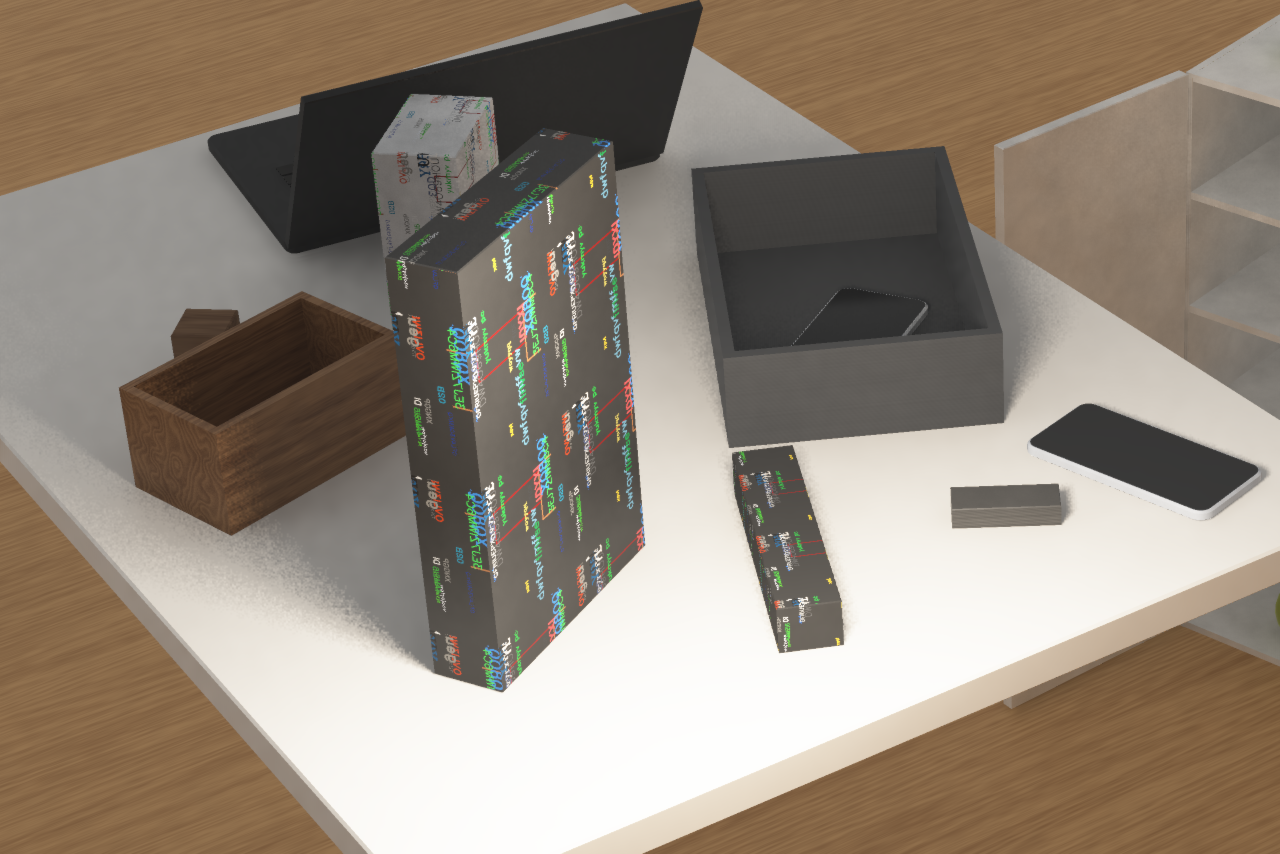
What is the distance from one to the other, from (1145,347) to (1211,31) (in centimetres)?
275.9

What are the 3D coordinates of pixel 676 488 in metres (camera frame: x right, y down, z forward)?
(0.026, 0.044, 2.449)

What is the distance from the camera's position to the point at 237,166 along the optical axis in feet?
9.540

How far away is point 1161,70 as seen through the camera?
513.0cm

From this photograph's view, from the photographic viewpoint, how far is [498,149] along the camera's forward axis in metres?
2.777

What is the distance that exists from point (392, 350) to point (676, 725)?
43.1 centimetres

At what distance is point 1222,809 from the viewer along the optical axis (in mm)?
3616

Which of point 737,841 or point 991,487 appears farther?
point 737,841

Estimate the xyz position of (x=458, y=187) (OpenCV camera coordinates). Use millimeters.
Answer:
(-134, -177, 2554)

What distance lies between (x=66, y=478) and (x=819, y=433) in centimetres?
55.0

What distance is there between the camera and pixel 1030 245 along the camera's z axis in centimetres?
351.1

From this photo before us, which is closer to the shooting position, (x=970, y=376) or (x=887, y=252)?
(x=970, y=376)

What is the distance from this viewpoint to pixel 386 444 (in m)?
2.524

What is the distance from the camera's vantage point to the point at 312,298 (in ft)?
8.368

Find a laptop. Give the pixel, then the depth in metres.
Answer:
(525, 89), 2.714 metres

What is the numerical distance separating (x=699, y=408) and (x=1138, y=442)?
0.325 metres

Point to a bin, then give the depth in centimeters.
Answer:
(273, 432), 243.3 centimeters

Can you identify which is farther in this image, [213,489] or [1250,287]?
[1250,287]

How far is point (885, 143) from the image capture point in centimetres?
498.7
